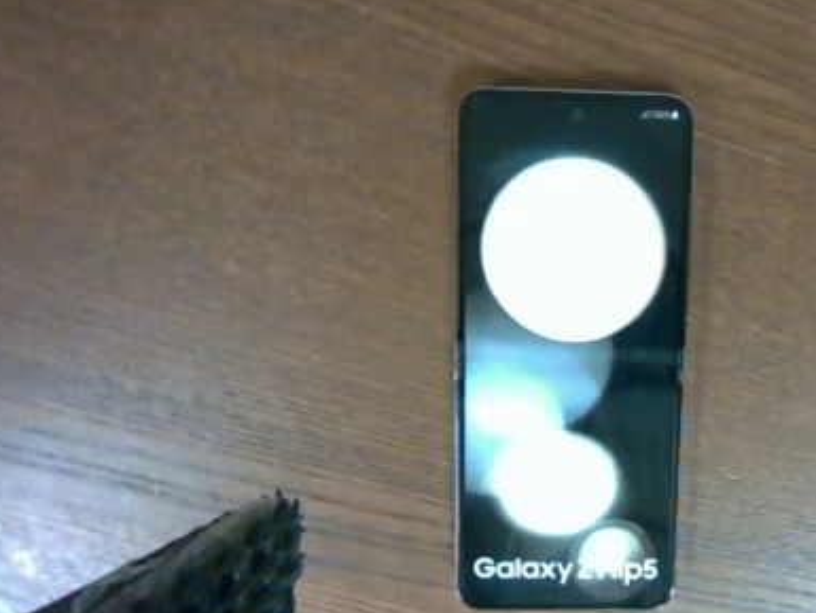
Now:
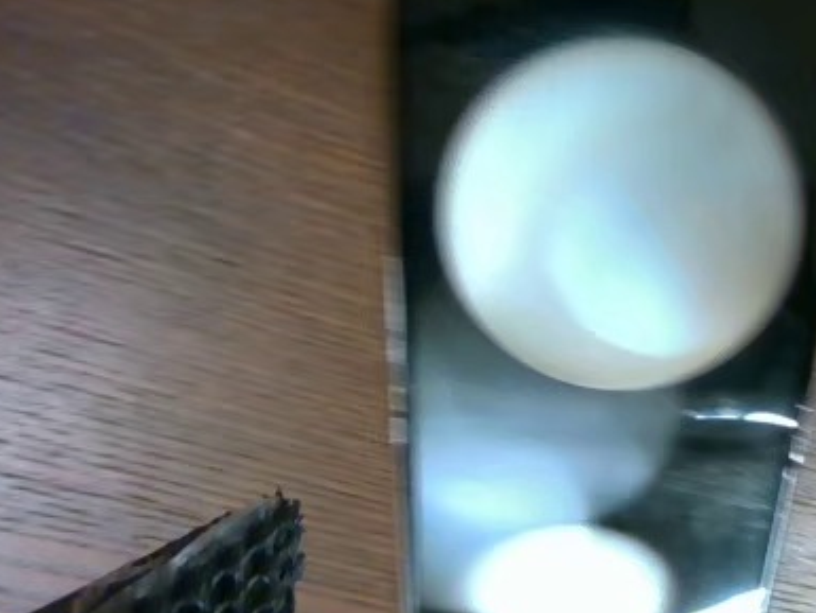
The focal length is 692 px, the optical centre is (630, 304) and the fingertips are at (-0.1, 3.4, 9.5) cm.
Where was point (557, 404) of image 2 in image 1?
[544, 353]
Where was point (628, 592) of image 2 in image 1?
[592, 478]
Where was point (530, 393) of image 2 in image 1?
[529, 346]
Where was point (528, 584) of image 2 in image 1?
[530, 473]
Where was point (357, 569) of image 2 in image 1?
[425, 476]
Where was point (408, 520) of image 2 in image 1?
[457, 437]
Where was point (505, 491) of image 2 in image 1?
[514, 409]
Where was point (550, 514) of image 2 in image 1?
[541, 424]
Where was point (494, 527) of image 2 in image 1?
[508, 434]
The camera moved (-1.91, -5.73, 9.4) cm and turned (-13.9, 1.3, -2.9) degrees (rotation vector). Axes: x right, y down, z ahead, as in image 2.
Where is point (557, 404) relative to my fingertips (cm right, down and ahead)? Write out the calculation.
Same point in image 1: (544, 353)
Lens distortion: small
With the camera's turn undone = (544, 353) rotated by (13.9, -1.3, 2.9) degrees = (529, 179)
Parallax in y = 179 - 404 = -225 px
Pixels from centre = 179 - 304 = -125 px
Depth = (focal length × move down - pixels from centre × move ahead) / parallax = (692 × (-5.73) - (-125) × 9.4) / (-225) = (-3965.16 - (-1175)) / (-225) = -2790.16 / (-225) = 12.4 cm
Right of the camera = (x - centre x) × depth / focal length = (557 - 630) × 12.4 / 692 = -1.3 cm
Down from the camera = (y - centre y) × depth / focal length = (404 - 304) × 12.4 / 692 = 1.8 cm
Offset = (right, down, depth) - fingertips = (-1.3, 1.8, 12.4) - (-0.1, 3.4, 9.5) = (-1.2, -1.6, 2.9) cm
If I closed now, would that point be between the fingertips? no
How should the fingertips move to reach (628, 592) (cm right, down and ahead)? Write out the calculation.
Same point in image 1: (592, 478)
Lens distortion: small
With the camera's turn undone = (592, 478) rotated by (13.9, -1.3, 2.9) degrees = (573, 304)
Parallax in y = 304 - 592 = -288 px
Pixels from centre = 304 - 304 = 0 px
Depth = (focal length × move down - pixels from centre × move ahead) / parallax = (692 × (-5.73) - 0 × 9.4) / (-288) = (-3965.16 - 0) / (-288) = -3965.16 / (-288) = 13.8 cm
Right of the camera = (x - centre x) × depth / focal length = (628 - 630) × 13.8 / 692 = 0.0 cm
Down from the camera = (y - centre y) × depth / focal length = (592 - 304) × 13.8 / 692 = 5.7 cm
Offset = (right, down, depth) - fingertips = (0.0, 5.7, 13.8) - (-0.1, 3.4, 9.5) = (0.1, 2.3, 4.3) cm
If I closed now, would that point be between the fingertips? no
